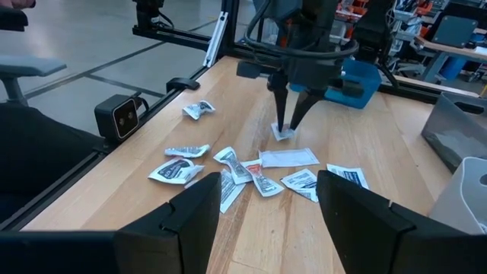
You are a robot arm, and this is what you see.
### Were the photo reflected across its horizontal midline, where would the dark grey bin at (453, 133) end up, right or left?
right

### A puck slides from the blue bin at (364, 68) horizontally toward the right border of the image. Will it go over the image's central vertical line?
no

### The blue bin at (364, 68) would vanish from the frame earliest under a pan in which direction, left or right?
left

